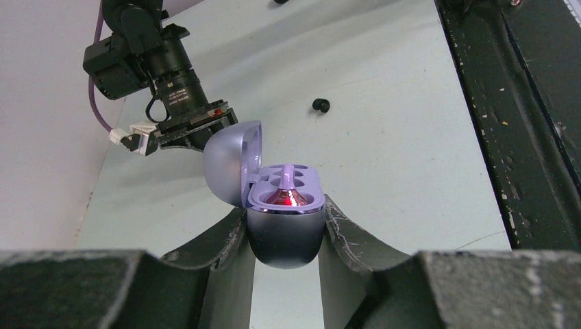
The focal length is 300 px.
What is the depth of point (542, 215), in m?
0.27
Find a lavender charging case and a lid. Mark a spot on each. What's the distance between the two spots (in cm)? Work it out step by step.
Lavender charging case: pixel (285, 226), depth ≈ 9.4 cm
Lid: pixel (233, 150), depth ≈ 9.8 cm
Difference in the image plane ≈ 3.0 cm
Depth difference = 9.8 - 9.4 = 0.4 cm
Total distance = √(difference in the image plane² + depth difference²) = √(3.0² + 0.4²) = 3.0 cm
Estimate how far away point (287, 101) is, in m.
0.48
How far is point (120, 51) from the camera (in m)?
0.35
